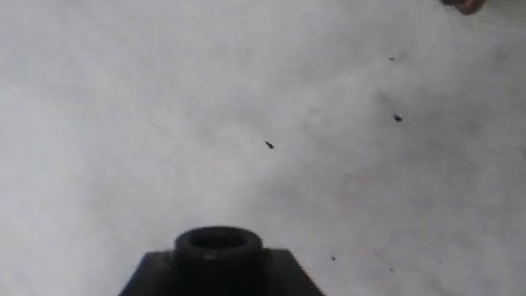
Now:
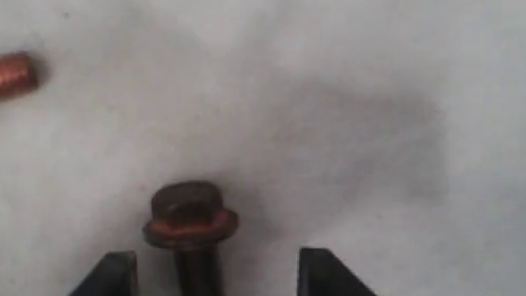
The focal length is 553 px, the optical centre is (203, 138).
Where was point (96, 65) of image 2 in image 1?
out of view
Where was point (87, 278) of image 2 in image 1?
on the gripper
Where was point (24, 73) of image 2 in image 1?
out of view
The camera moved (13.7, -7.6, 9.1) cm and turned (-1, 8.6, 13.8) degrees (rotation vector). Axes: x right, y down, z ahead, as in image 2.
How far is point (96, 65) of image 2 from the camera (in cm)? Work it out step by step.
In image 1: out of view, so can't triangulate
Estimated depth ≈ 11.9 cm
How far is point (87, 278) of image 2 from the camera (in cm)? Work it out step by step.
In image 1: it moves with the camera, so can't triangulate
Estimated depth ≈ 10.1 cm
